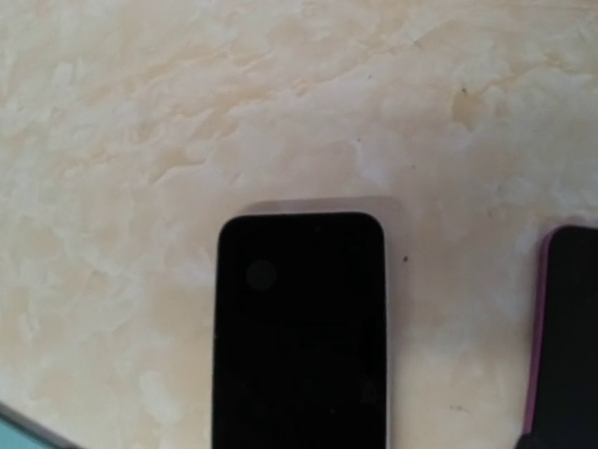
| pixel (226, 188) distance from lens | 215 mm |
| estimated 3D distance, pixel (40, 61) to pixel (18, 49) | 26 mm |
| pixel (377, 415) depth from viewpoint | 171 mm |
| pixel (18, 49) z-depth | 265 mm |
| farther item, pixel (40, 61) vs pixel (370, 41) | pixel (40, 61) |
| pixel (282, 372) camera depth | 182 mm |
